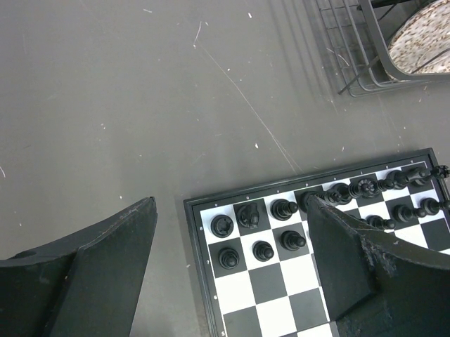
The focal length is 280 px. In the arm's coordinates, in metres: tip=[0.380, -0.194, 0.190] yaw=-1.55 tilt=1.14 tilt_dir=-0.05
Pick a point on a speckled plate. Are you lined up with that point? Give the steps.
Speckled plate: pixel (422, 38)
Spot straight below the gripper: (212, 222)
Error right in the picture ≈ 0.223 m
Error up in the picture ≈ 0.196 m
Picture right, in the arm's axes = (cos(yaw), sin(yaw)) = (cos(-1.55), sin(-1.55)) = (0.021, -1.000)
Picture up, in the arm's axes = (-sin(yaw), cos(yaw)) = (1.000, 0.021)
Move = error right × picture right + error up × picture up = 0.223 × (0.021, -1.000) + 0.196 × (1.000, 0.021) = (0.201, -0.219) m
New position = tip + move = (0.380, -0.194) + (0.201, -0.219) = (0.581, -0.413) m
Length of the move = √(0.201² + (-0.219)²) = 0.297 m
Lined up (within 0.02 m)? 0.297 ≥ 0.02, so no
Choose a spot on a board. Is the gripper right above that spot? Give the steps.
Board: pixel (272, 298)
Spot straight below the gripper: (212, 222)
Error right in the picture ≈ 0.063 m
Error up in the picture ≈ -0.076 m
Picture right, in the arm's axes = (cos(yaw), sin(yaw)) = (cos(-1.55), sin(-1.55)) = (0.021, -1.000)
Picture up, in the arm's axes = (-sin(yaw), cos(yaw)) = (1.000, 0.021)
Move = error right × picture right + error up × picture up = 0.063 × (0.021, -1.000) + (-0.076) × (1.000, 0.021) = (-0.075, -0.065) m
New position = tip + move = (0.380, -0.194) + (-0.075, -0.065) = (0.305, -0.259) m
Length of the move = √((-0.075)² + (-0.065)²) = 0.099 m
Lined up (within 0.02 m)? 0.099 ≥ 0.02, so no
